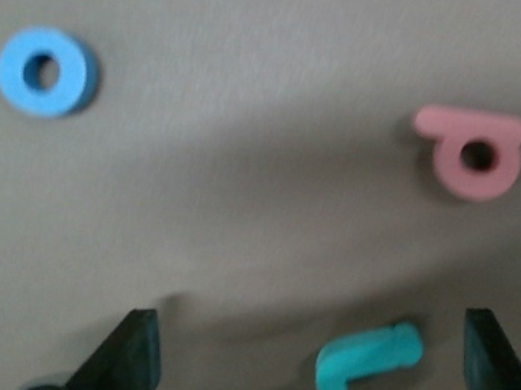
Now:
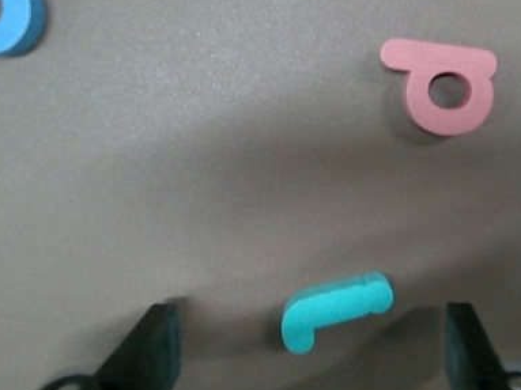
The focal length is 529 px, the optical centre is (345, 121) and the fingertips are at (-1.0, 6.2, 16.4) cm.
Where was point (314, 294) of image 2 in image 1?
[348, 345]
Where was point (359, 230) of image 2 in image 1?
[385, 271]
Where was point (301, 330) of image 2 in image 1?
[334, 381]
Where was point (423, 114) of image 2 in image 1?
[454, 179]
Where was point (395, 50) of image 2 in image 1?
[428, 115]
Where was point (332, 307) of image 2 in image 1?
[364, 358]
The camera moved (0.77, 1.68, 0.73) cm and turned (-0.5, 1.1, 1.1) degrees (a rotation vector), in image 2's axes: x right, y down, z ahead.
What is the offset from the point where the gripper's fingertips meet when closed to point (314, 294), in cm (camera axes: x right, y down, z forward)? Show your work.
Same point in image 1: (348, 345)
Lens distortion: small
Without the rotation = (348, 345) rotated by (0.5, -1.1, -1.1) degrees = (342, 340)
Disparity in y = 340 - 294 = 46 px
Pixels from centre = 340 - 121 = 219 px
Depth = (focal length * move down - pixels from centre * move ahead) / disparity = (529 * 1.68 - 219 * 0.73) / 46 = (888.72 - 159.87) / 46 = 728.85 / 46 = 15.8 cm
Right of the camera = (x - centre x) * depth / focal length = (314 - 345) * 15.8 / 529 = -0.9 cm
Down from the camera = (y - centre y) * depth / focal length = (294 - 121) * 15.8 / 529 = 5.2 cm
Offset = (right, down, depth) - fingertips = (-0.9, 5.2, 15.8) - (-1.0, 6.2, 16.4) = (0.1, -1.0, -0.6) cm
Between the fingers? maybe
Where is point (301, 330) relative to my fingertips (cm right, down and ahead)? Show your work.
Same point in image 1: (334, 381)
Lens distortion: small
Without the rotation = (334, 381) rotated by (0.5, -1.1, -1.1) degrees = (329, 376)
Disparity in y = 376 - 330 = 46 px
Pixels from centre = 376 - 121 = 255 px
Depth = (focal length * move down - pixels from centre * move ahead) / disparity = (529 * 1.68 - 255 * 0.73) / 46 = (888.72 - 186.15) / 46 = 702.57 / 46 = 15.3 cm
Right of the camera = (x - centre x) * depth / focal length = (301 - 345) * 15.3 / 529 = -1.3 cm
Down from the camera = (y - centre y) * depth / focal length = (330 - 121) * 15.3 / 529 = 6.0 cm
Offset = (right, down, depth) - fingertips = (-1.3, 6.0, 15.3) - (-1.0, 6.2, 16.4) = (-0.3, -0.2, -1.1) cm
Between the fingers? yes
